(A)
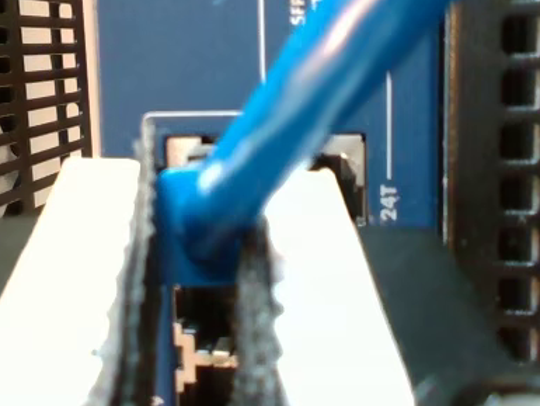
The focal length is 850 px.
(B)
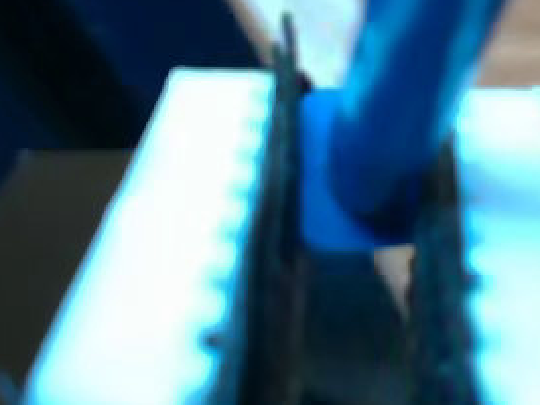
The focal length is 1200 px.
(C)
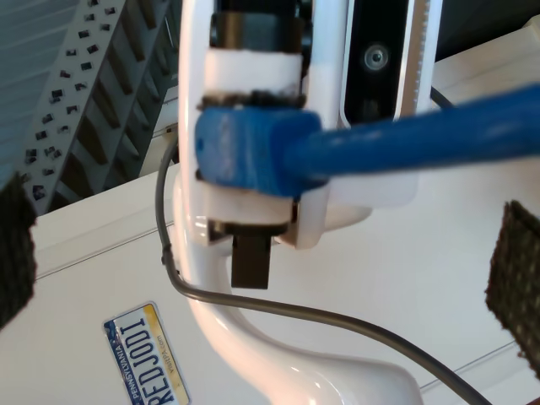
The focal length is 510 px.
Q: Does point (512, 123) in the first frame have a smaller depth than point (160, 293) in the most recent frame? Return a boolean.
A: true
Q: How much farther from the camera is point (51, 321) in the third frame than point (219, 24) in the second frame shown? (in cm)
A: 77.6 centimetres
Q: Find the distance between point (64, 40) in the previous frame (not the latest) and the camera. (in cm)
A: 56.1 centimetres
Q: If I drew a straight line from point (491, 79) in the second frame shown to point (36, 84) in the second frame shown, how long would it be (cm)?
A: 21.4 centimetres
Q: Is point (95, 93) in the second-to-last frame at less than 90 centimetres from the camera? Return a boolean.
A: true
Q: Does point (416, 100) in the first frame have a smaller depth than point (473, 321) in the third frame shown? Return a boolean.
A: true
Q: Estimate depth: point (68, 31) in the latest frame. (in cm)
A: 298.6 centimetres
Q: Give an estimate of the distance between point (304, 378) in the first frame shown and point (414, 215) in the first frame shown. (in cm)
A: 4.5 centimetres
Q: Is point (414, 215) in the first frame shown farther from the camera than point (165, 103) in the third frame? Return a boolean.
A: false
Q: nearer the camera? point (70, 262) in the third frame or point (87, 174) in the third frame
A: point (70, 262) in the third frame
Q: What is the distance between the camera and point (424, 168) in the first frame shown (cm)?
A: 10.8 centimetres
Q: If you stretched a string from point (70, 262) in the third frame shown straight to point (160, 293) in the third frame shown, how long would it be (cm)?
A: 24.3 centimetres
